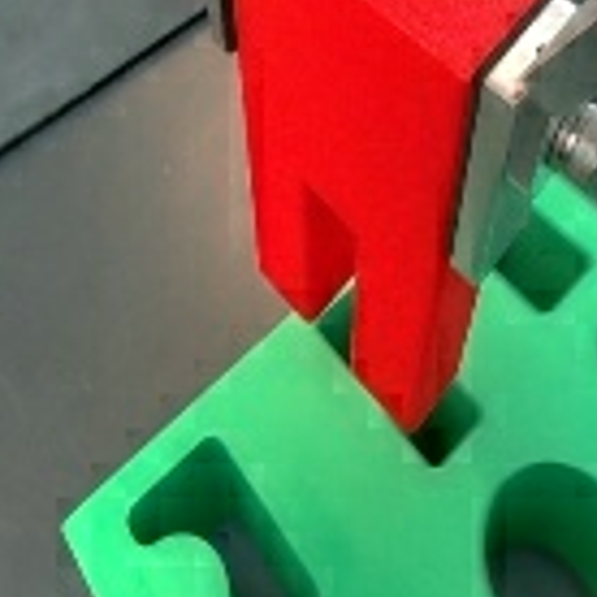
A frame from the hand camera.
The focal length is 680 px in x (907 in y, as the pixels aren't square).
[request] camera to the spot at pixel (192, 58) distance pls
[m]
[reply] 0.439 metres
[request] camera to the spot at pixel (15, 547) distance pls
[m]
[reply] 0.283 metres
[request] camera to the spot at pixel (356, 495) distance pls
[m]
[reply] 0.231 metres
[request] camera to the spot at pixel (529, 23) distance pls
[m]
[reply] 0.108 metres
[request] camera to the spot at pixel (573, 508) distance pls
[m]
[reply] 0.241 metres
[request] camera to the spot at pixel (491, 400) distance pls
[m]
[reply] 0.245 metres
